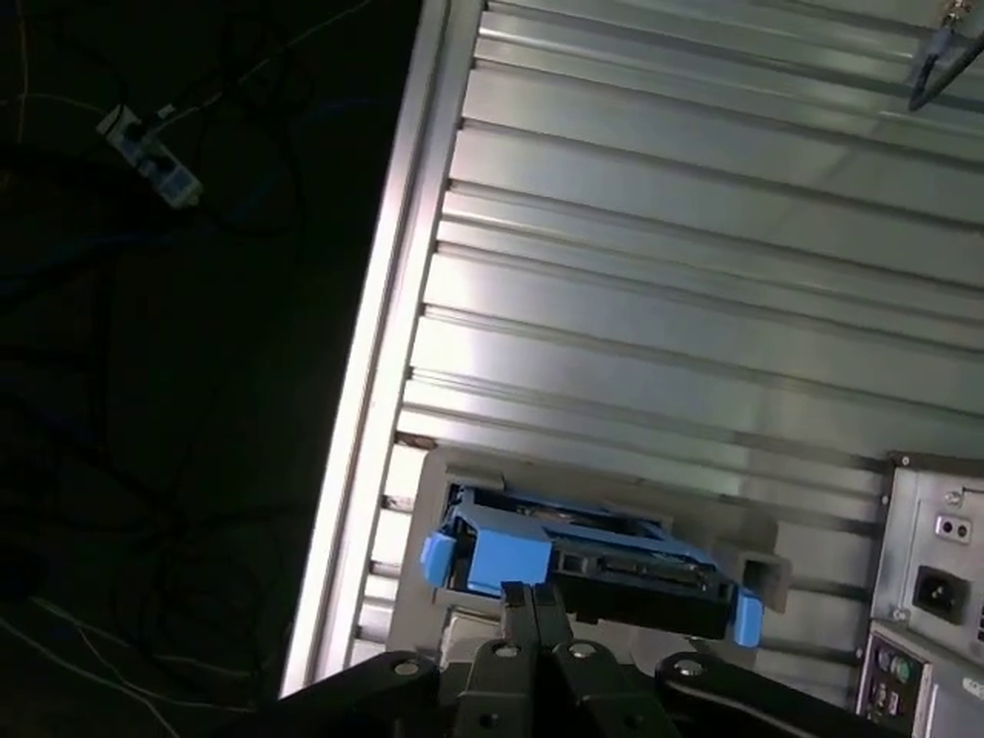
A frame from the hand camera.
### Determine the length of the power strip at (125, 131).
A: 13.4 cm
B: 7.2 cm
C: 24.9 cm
C

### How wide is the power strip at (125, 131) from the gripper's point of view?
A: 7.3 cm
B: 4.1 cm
A

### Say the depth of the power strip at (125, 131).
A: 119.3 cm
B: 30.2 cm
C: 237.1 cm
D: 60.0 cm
A

